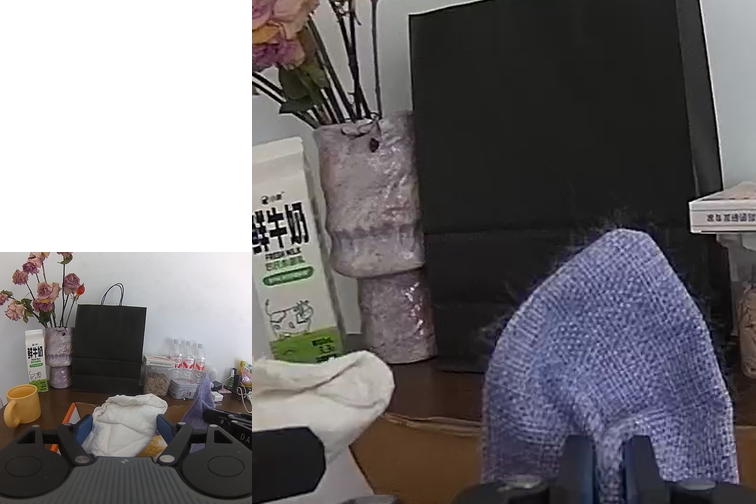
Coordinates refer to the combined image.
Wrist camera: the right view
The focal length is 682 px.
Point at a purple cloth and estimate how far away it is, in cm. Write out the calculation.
Pixel: (614, 355)
Edge pixels: (483, 446), (733, 425)
Size in pixels = √((733 - 483)² + (446 - 425)²) = 251 px
Actual size ≈ 5.7 cm
Distance from the camera = focal length × actual size / size in pixels = 682 × 5.7 / 251 = 15.5 cm
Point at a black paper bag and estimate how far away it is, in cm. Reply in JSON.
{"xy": [560, 154], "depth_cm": 52.6}
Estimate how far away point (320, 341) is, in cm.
60.5
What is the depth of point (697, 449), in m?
0.15
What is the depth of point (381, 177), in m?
0.58
